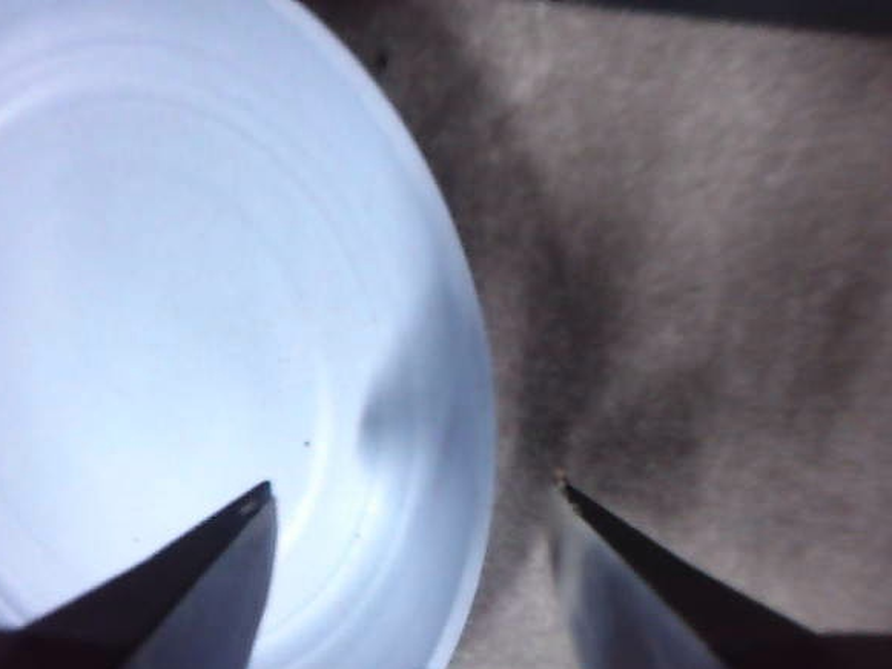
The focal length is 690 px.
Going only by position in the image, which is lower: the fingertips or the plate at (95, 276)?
the fingertips
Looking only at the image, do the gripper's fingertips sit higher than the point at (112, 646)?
yes
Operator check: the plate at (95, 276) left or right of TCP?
left
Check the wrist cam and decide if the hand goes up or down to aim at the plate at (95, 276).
up
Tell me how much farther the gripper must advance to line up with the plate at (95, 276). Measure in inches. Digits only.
2.6
